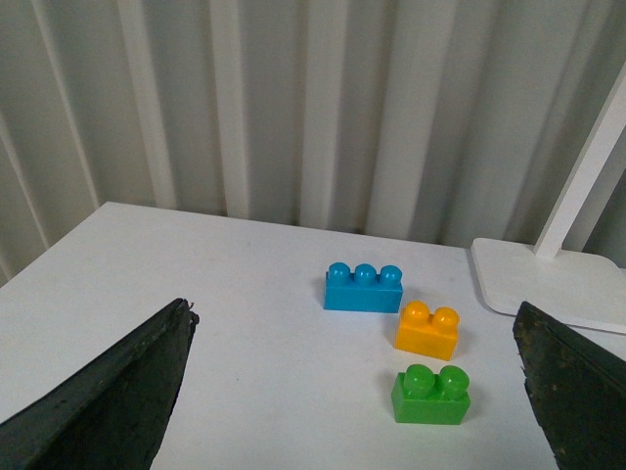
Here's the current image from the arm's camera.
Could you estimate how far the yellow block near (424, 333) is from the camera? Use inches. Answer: Roughly 17.1 inches from the viewpoint.
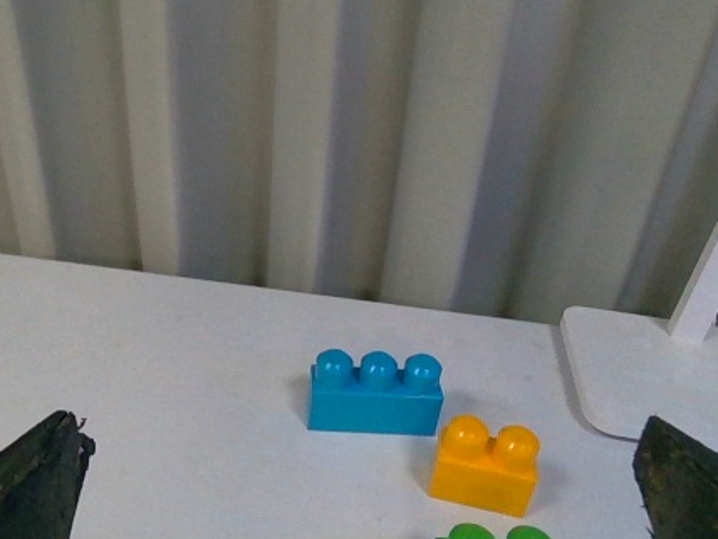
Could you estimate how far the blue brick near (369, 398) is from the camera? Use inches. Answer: Roughly 19.3 inches from the viewpoint.
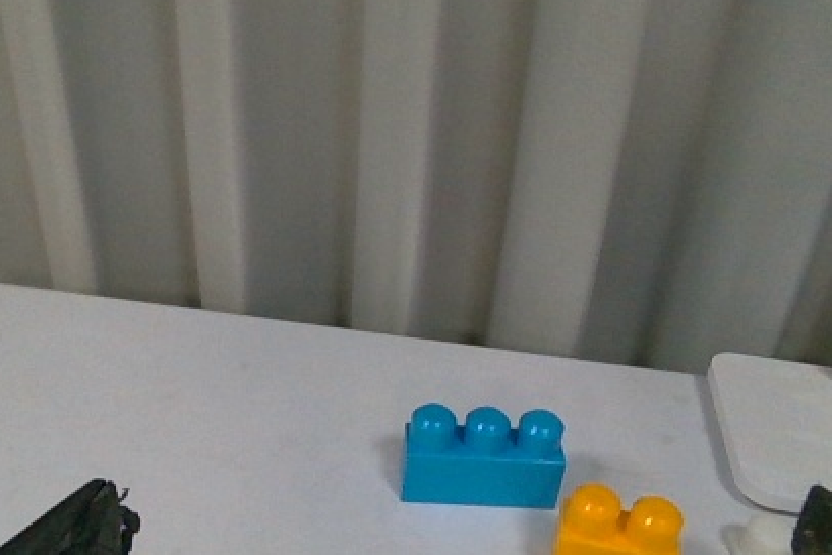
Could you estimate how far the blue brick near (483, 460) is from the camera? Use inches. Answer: Roughly 19.2 inches from the viewpoint.
